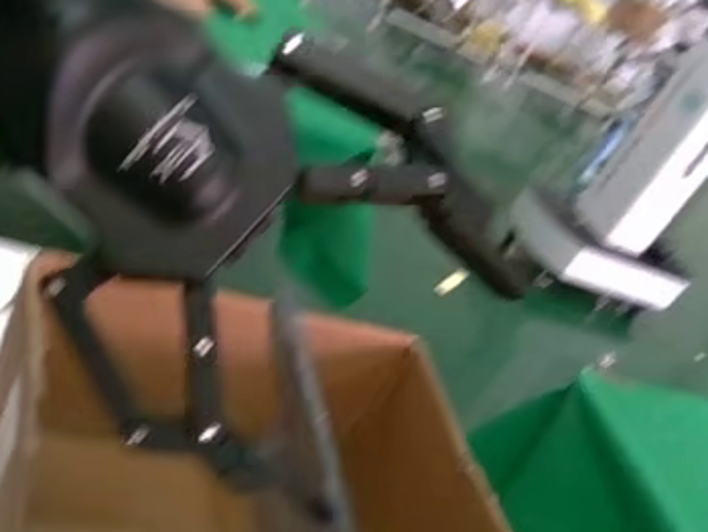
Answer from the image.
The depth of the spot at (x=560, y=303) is 3.23 m.
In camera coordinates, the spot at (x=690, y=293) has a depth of 4.09 m.
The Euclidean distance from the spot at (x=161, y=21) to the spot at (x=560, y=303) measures 3.15 m.
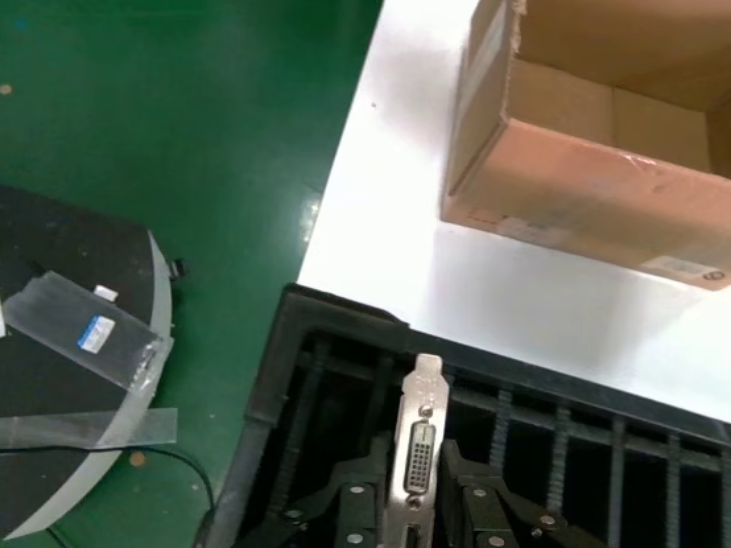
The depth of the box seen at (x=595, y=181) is 0.39 m.
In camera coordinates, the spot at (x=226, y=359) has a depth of 1.12 m.
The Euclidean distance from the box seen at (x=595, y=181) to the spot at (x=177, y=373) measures 0.94 m.
